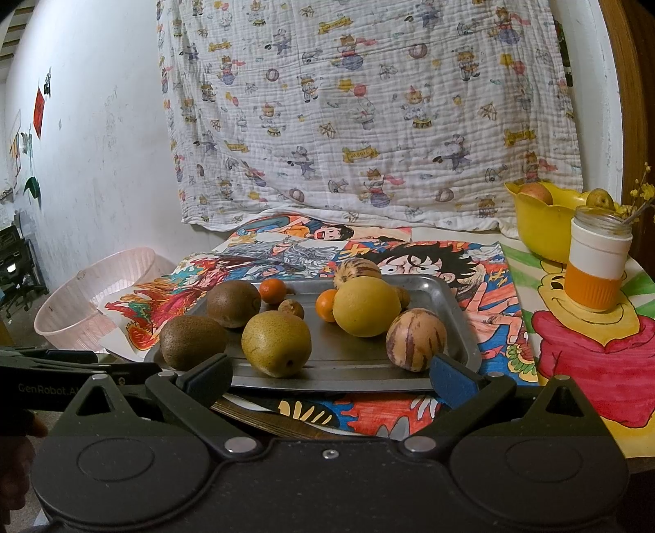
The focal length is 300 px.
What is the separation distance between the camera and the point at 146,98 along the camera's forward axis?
0.73 metres

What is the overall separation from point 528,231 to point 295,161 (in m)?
0.48

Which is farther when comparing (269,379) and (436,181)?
(436,181)

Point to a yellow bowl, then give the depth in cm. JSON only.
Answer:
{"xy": [545, 230], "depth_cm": 35.0}

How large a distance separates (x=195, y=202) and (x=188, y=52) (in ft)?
1.48

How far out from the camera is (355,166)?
0.57 meters

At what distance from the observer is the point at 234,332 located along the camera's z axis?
31.3cm

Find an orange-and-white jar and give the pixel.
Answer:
[596, 267]

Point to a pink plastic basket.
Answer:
(94,304)

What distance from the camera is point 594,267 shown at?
24.1 centimetres

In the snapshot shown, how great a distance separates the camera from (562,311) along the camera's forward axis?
272 millimetres

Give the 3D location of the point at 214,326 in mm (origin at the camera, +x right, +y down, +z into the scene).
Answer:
(-108, 40, 267)

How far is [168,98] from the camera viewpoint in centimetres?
69.1

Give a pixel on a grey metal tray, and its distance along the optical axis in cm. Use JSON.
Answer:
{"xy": [459, 324], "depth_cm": 26.0}

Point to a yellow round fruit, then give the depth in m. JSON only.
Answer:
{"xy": [367, 306], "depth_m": 0.267}

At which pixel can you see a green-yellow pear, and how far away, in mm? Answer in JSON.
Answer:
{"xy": [276, 343], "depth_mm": 216}

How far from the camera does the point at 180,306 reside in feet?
1.27

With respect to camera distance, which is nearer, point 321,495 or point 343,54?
point 321,495

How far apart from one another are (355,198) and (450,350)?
16.81 inches

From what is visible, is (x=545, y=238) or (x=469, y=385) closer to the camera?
(x=469, y=385)

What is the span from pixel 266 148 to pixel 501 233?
53.0cm

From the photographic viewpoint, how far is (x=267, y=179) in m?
0.67

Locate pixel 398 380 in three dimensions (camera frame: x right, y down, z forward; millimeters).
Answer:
(48, 71, 211)
